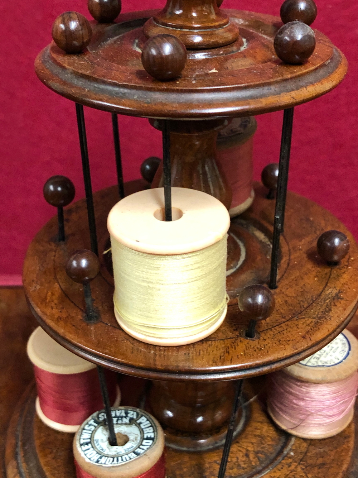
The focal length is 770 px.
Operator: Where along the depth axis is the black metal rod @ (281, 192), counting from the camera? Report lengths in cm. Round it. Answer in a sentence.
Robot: It's about 20 cm away.
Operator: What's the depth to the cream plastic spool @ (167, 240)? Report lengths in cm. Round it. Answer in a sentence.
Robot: The depth is 19 cm.
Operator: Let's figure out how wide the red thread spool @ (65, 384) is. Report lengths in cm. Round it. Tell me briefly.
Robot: About 3 cm, judging by the image.
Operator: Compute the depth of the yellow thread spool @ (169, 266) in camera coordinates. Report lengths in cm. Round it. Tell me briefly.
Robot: Approximately 19 cm.
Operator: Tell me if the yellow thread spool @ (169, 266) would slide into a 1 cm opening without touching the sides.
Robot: No
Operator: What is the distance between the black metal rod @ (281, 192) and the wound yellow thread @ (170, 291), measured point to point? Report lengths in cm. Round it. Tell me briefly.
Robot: About 4 cm, straight-line.
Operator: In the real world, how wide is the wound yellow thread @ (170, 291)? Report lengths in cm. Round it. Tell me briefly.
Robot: 3 cm, roughly.
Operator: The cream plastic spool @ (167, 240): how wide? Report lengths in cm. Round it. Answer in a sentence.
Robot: My estimate is 3 cm.
